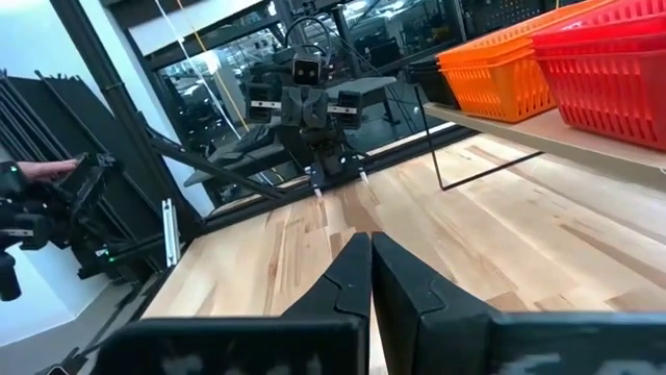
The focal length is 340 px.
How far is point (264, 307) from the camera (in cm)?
44.6
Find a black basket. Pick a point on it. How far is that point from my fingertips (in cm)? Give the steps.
Where the fingertips would meet: at (371, 247), depth ≈ 10.9 cm
Black basket: at (427, 76), depth ≈ 46.3 cm
Ahead = object depth - fingertip depth = 46.3 - 10.9 = 35.4 cm
Right of the fingertips ≈ 11.1 cm
Down from the fingertips ≈ -17.3 cm
Distance = sqrt(ahead^2 + right^2 + down^2) = sqrt(35.4^2 + 11.1^2 + (-17.3)^2) = 40.9 cm
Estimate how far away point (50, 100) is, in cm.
222.6
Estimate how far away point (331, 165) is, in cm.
77.0
